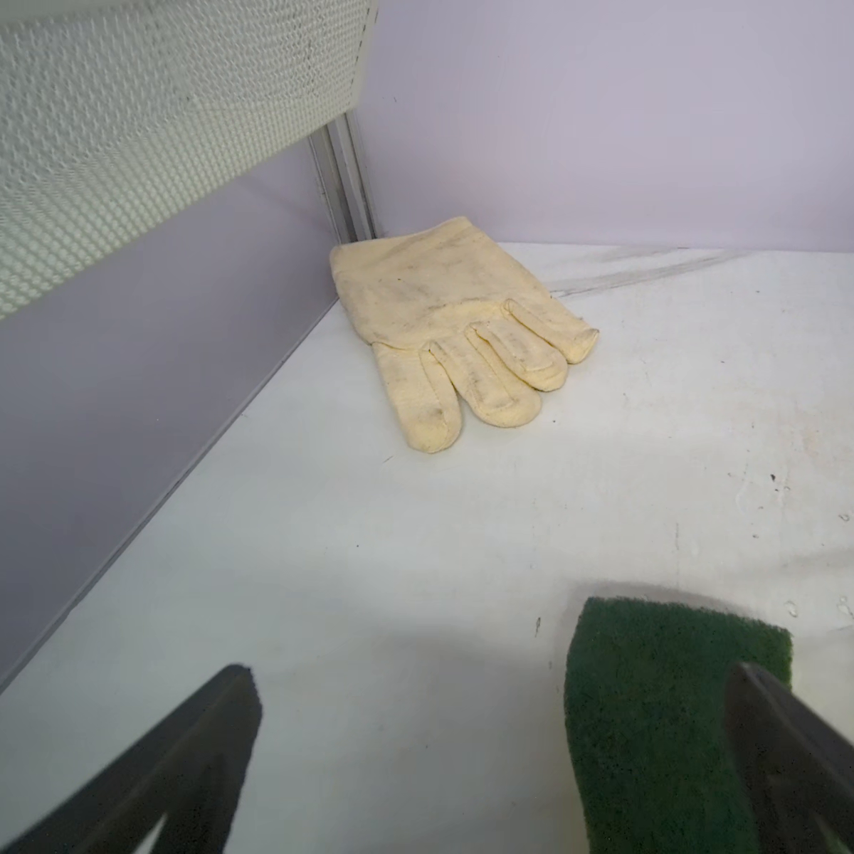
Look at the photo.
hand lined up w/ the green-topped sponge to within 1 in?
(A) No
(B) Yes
A
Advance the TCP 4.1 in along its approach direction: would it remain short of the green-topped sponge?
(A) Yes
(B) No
B
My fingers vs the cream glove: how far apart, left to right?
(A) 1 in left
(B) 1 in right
A
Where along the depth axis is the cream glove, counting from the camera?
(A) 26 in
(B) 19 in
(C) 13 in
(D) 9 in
C
